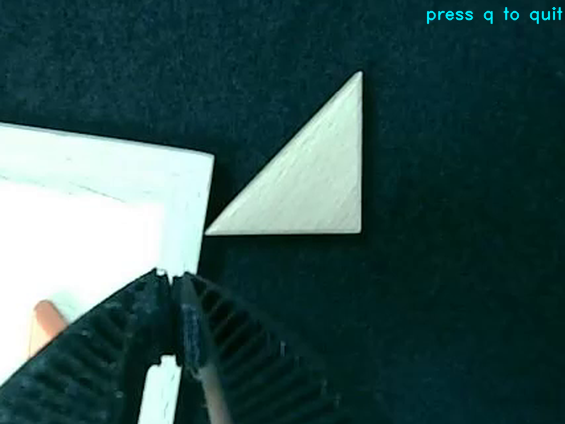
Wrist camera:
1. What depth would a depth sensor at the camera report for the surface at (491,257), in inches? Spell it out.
Six inches.
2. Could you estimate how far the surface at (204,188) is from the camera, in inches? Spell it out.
Five inches.
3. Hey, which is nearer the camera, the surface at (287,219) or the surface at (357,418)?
The surface at (357,418).
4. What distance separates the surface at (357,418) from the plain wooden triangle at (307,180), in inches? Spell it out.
Two inches.
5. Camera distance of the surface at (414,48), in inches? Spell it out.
Five inches.
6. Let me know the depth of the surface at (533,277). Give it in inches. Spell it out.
Six inches.
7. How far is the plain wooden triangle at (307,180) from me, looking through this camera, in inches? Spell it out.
Five inches.
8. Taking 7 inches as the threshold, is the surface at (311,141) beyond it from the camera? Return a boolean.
False
